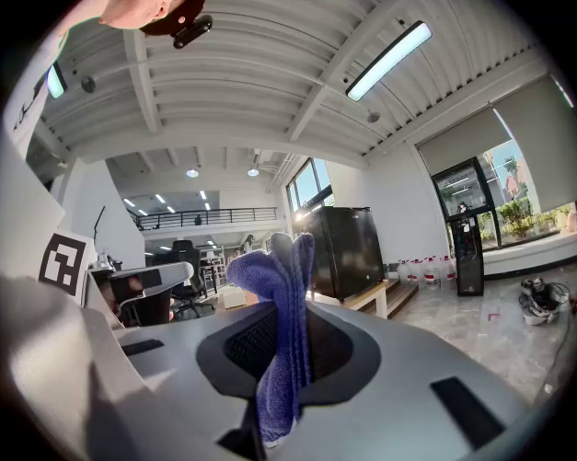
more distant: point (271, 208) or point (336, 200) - Point (271, 208)
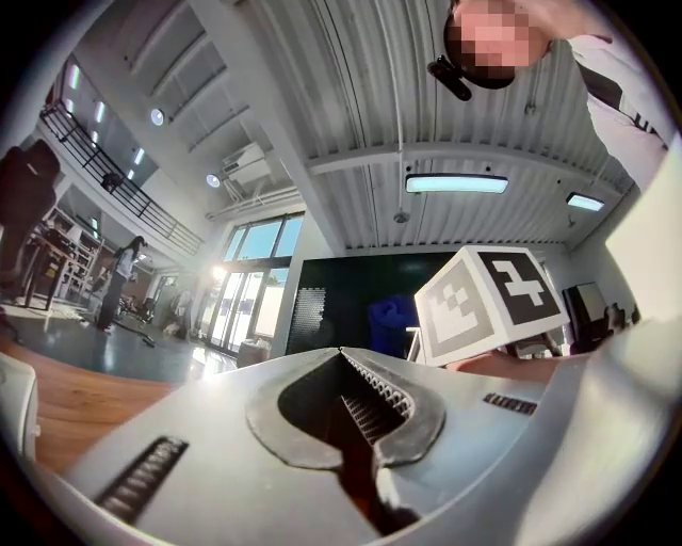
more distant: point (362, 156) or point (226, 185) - Point (226, 185)
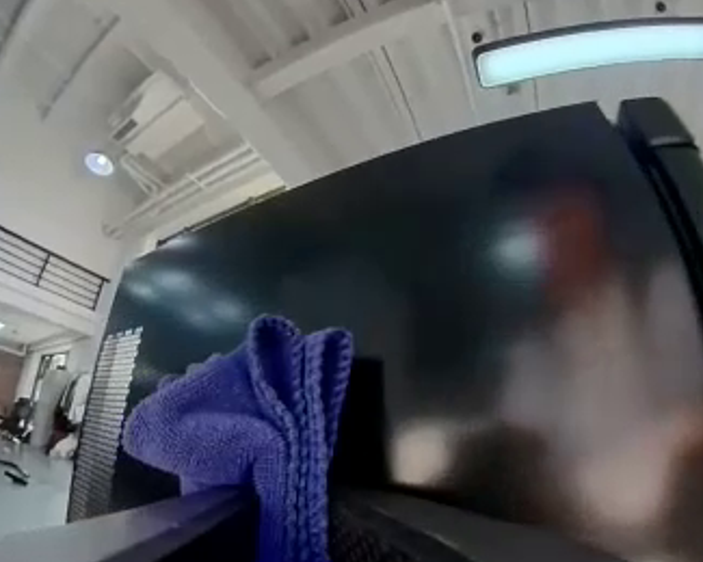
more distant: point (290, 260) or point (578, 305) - Point (290, 260)
